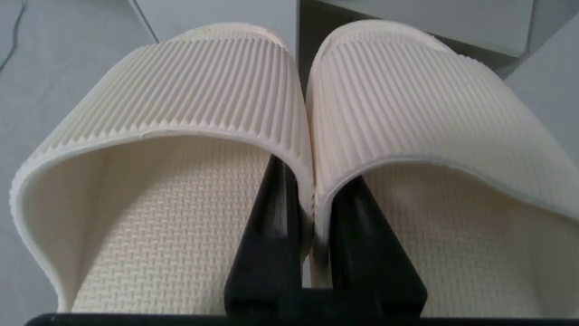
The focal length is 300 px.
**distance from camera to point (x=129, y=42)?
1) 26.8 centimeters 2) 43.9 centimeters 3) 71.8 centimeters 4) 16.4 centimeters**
2

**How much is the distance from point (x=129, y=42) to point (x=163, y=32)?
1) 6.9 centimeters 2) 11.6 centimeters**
2

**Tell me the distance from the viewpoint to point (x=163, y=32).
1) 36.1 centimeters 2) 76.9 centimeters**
1

